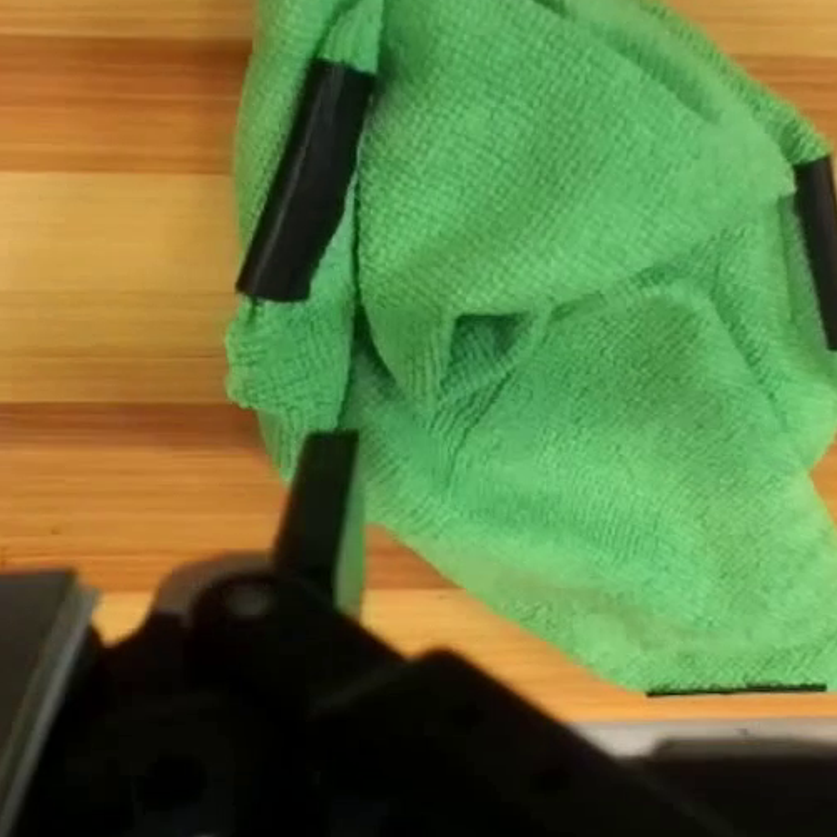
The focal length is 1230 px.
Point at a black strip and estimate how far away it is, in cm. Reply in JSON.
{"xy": [303, 206], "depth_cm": 23.4}
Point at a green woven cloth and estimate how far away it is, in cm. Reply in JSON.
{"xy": [555, 339], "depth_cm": 27.7}
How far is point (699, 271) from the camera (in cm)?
27.5
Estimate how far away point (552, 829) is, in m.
0.078
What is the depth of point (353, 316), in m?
0.261
